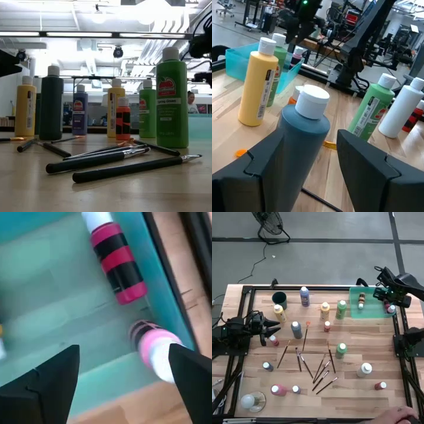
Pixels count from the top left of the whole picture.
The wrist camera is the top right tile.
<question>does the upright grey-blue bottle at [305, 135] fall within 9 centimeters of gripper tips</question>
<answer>yes</answer>
